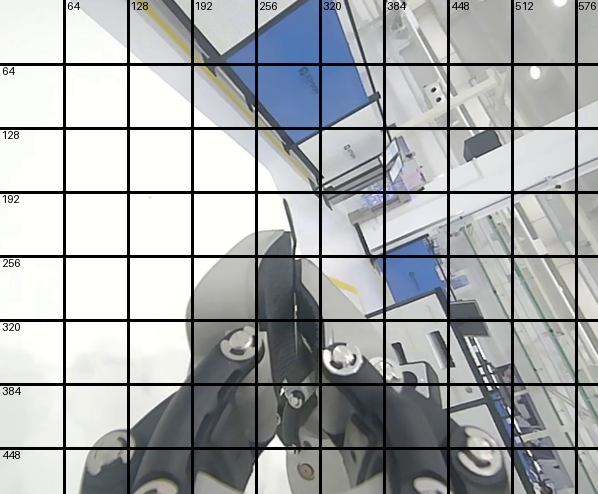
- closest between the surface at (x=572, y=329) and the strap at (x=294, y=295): The strap at (x=294, y=295).
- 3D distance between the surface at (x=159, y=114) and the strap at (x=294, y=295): 40.5 centimeters.
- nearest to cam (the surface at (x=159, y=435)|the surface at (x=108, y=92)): The surface at (x=159, y=435).
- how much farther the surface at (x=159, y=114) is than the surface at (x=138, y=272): 13.0 centimeters.
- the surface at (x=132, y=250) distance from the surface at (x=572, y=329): 549.5 centimeters.
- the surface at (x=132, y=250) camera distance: 31.2 centimeters.
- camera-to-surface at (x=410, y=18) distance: 450.0 centimeters.
